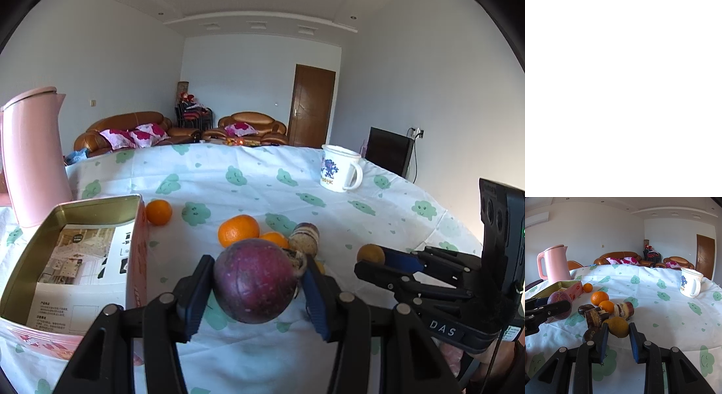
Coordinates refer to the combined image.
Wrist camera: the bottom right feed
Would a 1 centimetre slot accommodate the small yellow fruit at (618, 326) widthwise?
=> no
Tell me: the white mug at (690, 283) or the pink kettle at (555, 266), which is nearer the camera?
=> the white mug
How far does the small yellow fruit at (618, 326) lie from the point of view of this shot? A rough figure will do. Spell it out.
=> eleven centimetres
